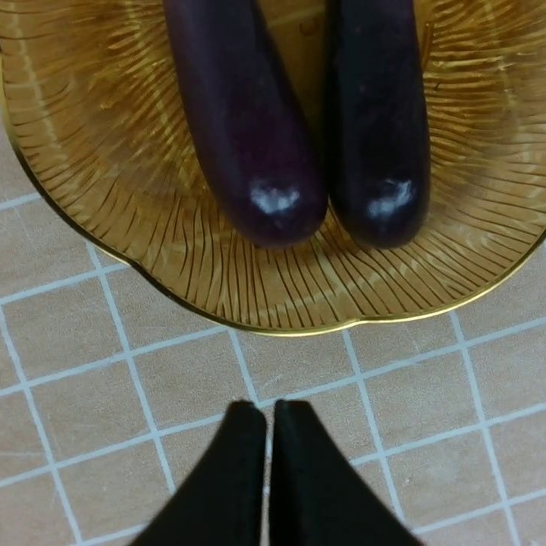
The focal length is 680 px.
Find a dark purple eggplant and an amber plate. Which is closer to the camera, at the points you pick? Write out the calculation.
Dark purple eggplant: at (260, 161), depth ≈ 25.3 cm
Amber plate: at (536, 63), depth ≈ 28.1 cm
Comparison: 25.3 < 28.1
Closer to the camera: dark purple eggplant
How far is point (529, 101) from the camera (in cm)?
28.3
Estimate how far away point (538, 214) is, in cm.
26.7
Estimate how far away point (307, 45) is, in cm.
28.8
